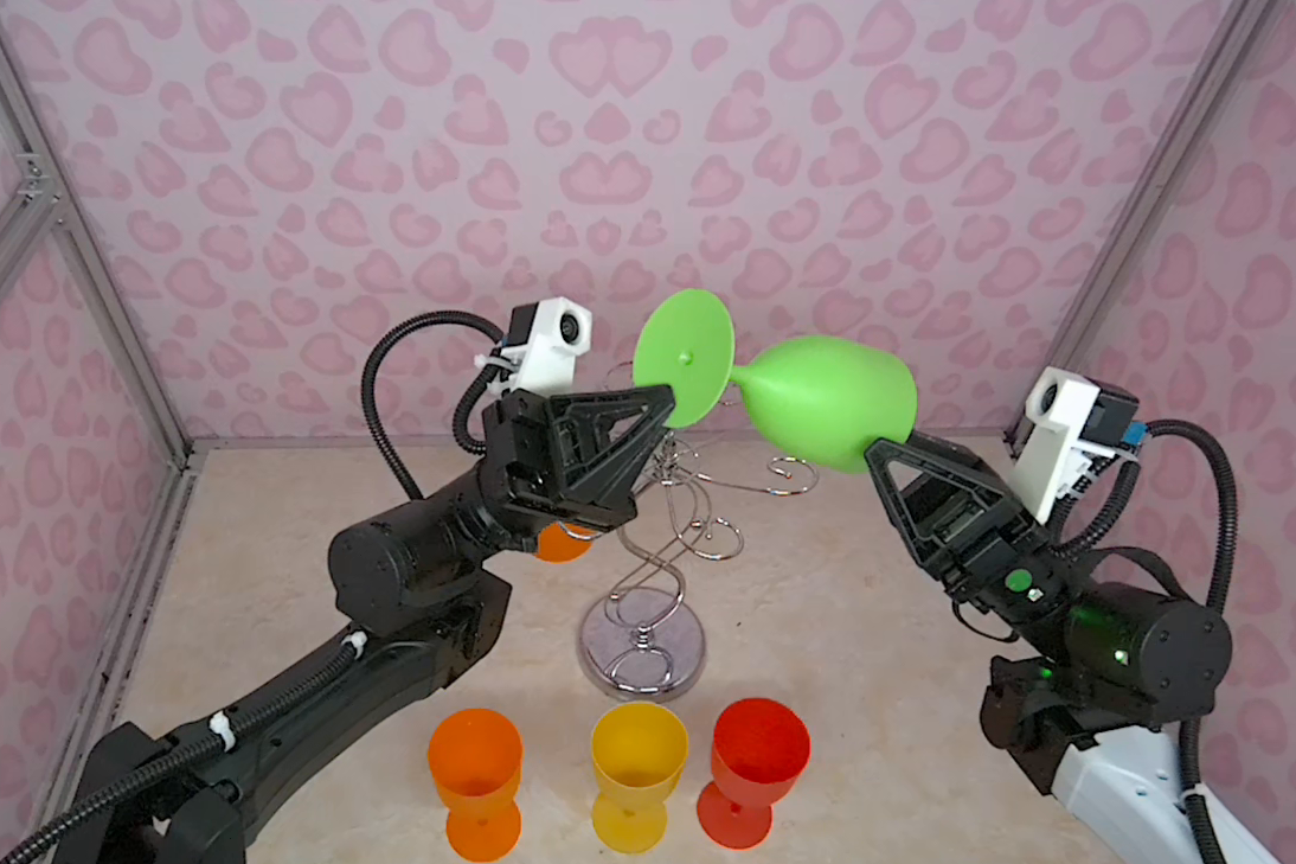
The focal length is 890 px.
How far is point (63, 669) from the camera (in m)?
1.014
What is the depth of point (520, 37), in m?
0.873
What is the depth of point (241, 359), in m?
1.157
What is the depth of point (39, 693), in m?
0.976
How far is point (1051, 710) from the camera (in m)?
0.557
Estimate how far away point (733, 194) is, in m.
0.994
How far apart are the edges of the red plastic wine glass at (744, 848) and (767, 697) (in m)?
0.194
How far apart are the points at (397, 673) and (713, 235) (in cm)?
70.1
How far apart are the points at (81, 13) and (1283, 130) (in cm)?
113.7
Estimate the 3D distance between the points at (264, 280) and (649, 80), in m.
0.501
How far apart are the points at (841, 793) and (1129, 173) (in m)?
0.745
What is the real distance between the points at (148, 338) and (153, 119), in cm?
29.7
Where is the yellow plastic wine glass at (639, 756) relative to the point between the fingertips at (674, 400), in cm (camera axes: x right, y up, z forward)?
1.3, -29.0, 34.1
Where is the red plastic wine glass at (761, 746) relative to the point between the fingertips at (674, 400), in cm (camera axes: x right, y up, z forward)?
11.8, -27.0, 30.3
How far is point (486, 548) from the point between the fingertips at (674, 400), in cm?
15.9
